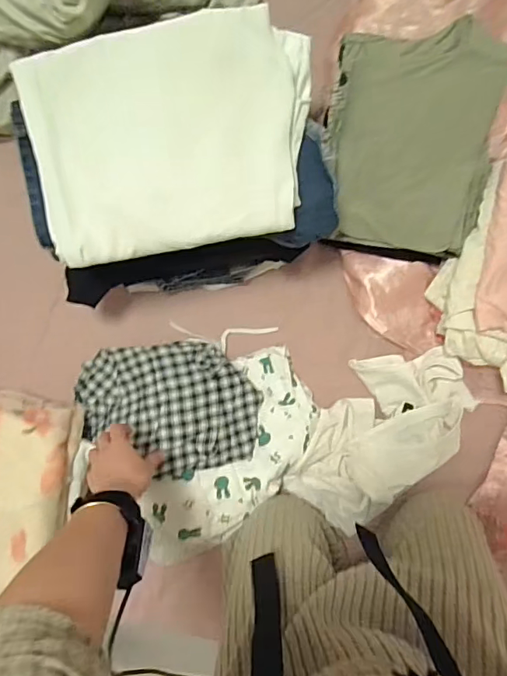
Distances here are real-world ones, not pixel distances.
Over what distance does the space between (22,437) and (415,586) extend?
0.55 meters

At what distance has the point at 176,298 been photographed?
772 millimetres

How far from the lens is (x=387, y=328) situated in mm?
761

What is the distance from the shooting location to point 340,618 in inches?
21.11

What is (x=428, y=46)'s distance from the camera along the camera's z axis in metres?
0.66

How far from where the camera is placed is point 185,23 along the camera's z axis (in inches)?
21.84

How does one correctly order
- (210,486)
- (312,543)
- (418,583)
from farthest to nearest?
(210,486), (312,543), (418,583)

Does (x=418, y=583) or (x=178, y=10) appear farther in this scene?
(x=178, y=10)

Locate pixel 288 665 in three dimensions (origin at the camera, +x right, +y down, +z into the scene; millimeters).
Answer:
(35, 323, 466)

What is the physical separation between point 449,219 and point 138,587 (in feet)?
2.42

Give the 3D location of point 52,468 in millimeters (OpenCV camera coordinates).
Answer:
(-288, 188, 685)

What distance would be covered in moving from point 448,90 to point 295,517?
0.61m

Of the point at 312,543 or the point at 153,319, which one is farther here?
the point at 153,319

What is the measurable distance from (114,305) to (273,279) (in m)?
0.26

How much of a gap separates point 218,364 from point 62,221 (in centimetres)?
30.4

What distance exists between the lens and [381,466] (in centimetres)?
71.8

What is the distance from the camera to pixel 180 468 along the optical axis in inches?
27.58

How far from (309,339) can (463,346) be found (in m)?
0.23

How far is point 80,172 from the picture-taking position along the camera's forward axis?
553 millimetres

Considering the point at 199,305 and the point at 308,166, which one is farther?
the point at 199,305

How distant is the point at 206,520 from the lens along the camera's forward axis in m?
0.72

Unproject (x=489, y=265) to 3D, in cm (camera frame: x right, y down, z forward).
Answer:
(32.8, -10.1, 66.7)

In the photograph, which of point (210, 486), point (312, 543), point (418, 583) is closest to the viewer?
point (418, 583)
